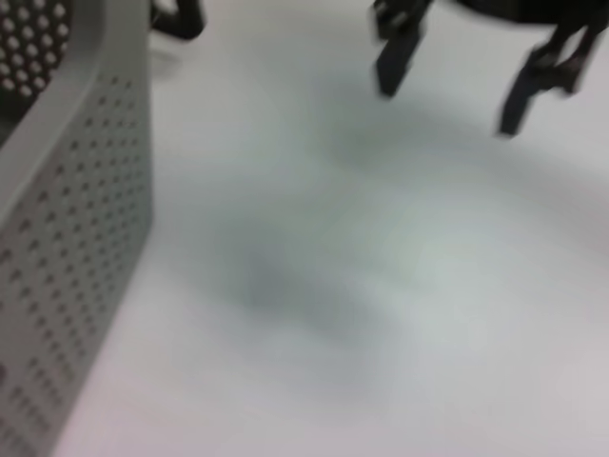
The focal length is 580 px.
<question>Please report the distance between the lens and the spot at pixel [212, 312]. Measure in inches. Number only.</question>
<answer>11.6</answer>
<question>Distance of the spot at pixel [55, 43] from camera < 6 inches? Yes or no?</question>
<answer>No.</answer>
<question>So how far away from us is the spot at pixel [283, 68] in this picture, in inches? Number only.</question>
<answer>16.0</answer>
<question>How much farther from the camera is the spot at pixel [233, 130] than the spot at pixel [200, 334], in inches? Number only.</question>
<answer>3.1</answer>
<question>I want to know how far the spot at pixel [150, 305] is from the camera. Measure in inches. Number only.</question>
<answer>11.5</answer>
